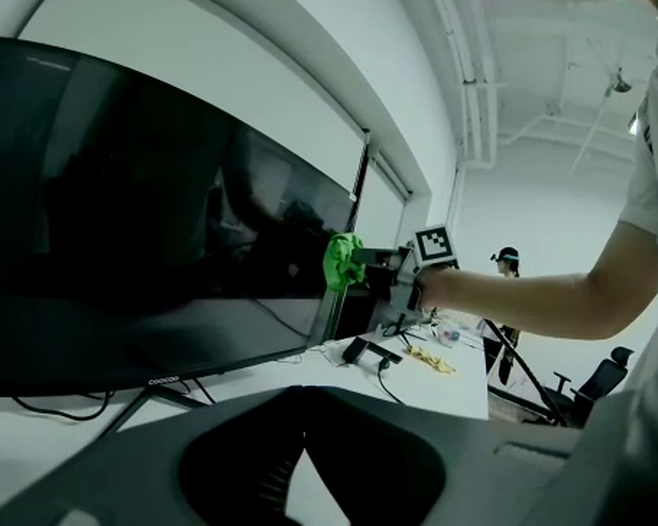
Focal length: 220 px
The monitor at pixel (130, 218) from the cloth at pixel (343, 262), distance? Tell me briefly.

Just about 14 inches.

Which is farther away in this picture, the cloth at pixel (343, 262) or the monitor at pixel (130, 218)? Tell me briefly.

Farther: the cloth

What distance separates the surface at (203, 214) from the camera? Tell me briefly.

9 inches or so.

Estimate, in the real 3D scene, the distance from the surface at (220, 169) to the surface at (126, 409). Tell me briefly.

16 inches

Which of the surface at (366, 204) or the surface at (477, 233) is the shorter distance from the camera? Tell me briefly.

That would be the surface at (366, 204).

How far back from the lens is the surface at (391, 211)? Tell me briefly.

Looks like 62 inches.

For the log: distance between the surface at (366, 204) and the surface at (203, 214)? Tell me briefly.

It's about 45 inches.

